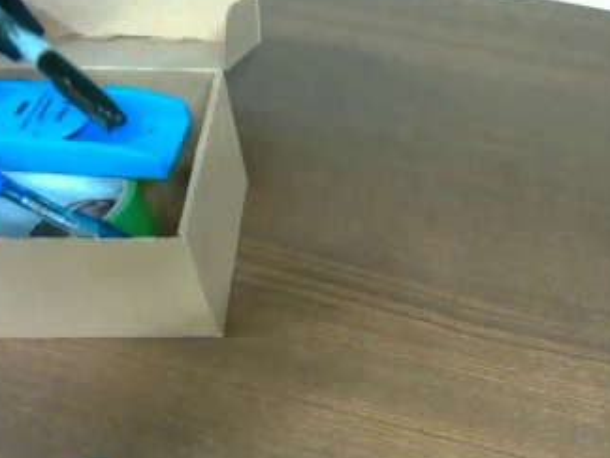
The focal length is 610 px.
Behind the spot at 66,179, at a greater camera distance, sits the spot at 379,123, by 13.2 cm.
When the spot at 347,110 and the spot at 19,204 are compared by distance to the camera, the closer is the spot at 19,204.
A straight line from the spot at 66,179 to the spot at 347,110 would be 23.5 cm long.
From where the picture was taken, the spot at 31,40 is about 31.2 cm away.
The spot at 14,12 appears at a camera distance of 29.7 cm.
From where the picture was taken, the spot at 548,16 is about 60.0 cm away.
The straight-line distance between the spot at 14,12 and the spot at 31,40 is 1.7 cm.
